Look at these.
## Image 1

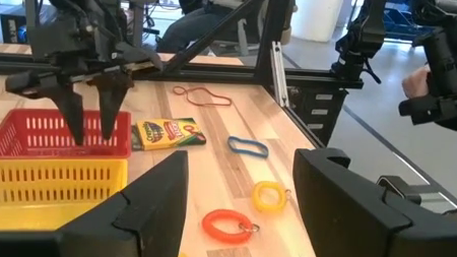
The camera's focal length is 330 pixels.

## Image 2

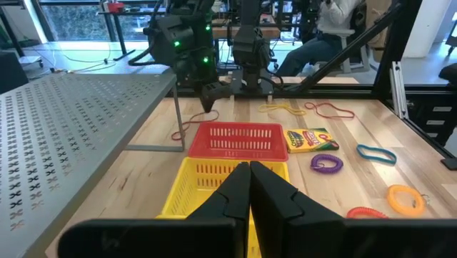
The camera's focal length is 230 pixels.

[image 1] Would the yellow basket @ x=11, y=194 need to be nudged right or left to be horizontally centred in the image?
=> Right
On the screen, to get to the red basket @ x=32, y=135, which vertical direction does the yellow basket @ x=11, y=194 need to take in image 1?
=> Up
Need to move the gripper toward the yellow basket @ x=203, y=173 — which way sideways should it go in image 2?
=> Left
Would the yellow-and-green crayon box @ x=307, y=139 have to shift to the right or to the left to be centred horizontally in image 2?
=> Left
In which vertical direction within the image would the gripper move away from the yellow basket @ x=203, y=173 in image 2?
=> Up
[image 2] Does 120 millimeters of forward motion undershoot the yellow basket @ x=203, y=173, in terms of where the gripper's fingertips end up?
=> Yes
